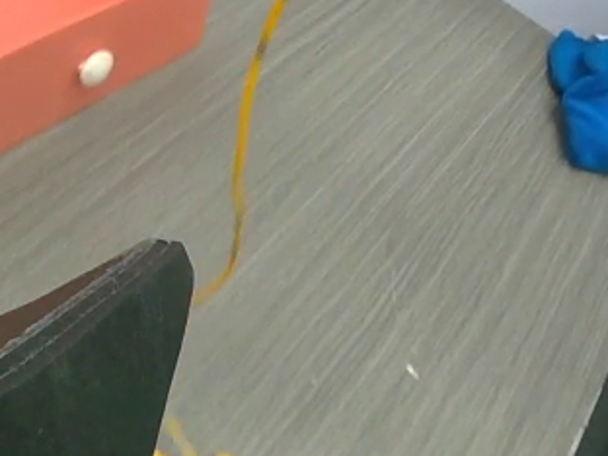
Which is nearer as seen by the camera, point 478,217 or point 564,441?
point 564,441

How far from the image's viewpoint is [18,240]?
398 millimetres

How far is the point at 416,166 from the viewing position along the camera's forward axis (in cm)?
49.4

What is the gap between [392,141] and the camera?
50.1cm

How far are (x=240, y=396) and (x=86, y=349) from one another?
0.275 meters

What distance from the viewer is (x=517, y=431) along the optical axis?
400 mm

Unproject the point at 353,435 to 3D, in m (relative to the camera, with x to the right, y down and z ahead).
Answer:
(0.025, 0.100, 0.379)

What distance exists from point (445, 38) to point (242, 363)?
1.047 ft

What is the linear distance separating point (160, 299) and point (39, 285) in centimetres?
26.7

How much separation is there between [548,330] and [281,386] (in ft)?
0.543

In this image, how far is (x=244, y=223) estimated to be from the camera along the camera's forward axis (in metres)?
0.436

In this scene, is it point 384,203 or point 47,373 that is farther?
point 384,203

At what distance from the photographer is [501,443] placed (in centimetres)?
39.5

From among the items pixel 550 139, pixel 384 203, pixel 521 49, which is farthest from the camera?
pixel 521 49

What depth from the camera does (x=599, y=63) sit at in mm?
547

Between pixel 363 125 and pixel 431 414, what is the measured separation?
0.646ft

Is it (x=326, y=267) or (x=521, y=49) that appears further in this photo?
(x=521, y=49)

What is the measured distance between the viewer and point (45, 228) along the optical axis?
40.5 centimetres

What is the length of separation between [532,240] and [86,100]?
0.925ft

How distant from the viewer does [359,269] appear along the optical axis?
43.6cm

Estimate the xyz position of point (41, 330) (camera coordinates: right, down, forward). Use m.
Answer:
(-0.033, 0.013, 0.104)

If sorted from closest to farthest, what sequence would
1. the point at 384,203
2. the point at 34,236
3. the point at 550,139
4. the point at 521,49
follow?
the point at 34,236, the point at 384,203, the point at 550,139, the point at 521,49

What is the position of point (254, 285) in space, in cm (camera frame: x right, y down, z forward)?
(-2.5, 3.0, 41.4)
